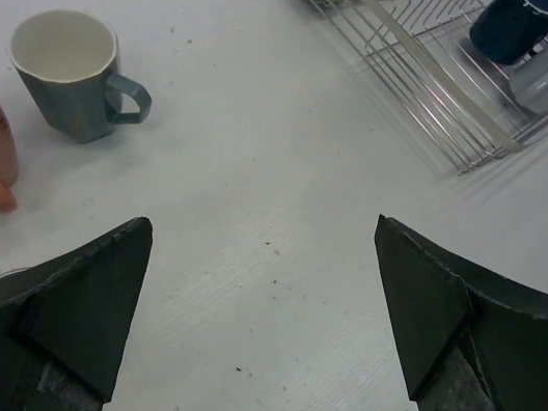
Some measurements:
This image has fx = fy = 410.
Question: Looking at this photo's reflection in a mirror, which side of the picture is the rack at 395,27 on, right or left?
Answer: Left

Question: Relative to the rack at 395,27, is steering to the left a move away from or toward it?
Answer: Away from

